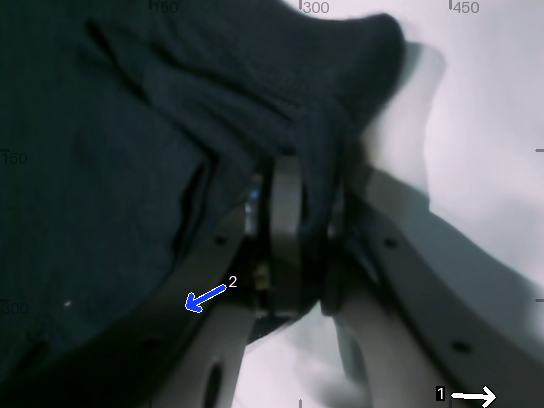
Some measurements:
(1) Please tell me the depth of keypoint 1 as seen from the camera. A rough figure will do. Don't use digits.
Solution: forty-six millimetres
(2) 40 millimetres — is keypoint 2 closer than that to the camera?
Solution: no
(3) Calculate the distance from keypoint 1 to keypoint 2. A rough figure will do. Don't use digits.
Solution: fifty-one millimetres
